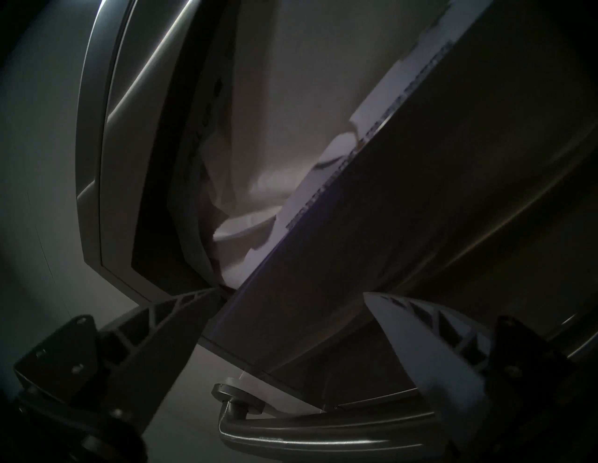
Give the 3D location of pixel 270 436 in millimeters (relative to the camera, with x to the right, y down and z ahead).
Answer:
(-21, 177, 168)

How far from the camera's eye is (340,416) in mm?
131

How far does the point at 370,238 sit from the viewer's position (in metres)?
0.11

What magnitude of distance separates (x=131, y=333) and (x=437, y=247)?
0.440ft

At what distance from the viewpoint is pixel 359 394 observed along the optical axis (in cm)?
19.7

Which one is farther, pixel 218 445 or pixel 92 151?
pixel 218 445

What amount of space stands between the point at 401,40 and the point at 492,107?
0.139 ft

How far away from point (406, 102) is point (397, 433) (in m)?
0.14

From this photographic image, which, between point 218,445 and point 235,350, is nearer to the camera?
point 235,350

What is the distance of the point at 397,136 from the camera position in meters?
0.08

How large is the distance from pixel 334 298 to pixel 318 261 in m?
0.03

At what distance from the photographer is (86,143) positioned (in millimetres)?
110

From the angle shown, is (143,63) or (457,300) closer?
(143,63)

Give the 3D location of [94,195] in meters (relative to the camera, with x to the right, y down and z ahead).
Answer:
(-0.133, -0.023, 0.132)

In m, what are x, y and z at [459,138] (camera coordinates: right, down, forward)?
(0.062, -0.034, 0.077)

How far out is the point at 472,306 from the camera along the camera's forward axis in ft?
0.41

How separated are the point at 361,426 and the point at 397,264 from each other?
3.69 inches

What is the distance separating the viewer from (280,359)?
0.619ft

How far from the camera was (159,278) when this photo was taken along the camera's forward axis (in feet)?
0.56

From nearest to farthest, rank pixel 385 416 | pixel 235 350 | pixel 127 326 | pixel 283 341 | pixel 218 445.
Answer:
pixel 127 326, pixel 385 416, pixel 283 341, pixel 235 350, pixel 218 445

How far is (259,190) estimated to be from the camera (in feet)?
0.42

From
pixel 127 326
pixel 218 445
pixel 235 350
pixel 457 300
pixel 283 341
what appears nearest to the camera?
pixel 127 326

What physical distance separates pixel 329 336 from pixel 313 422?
0.206 ft
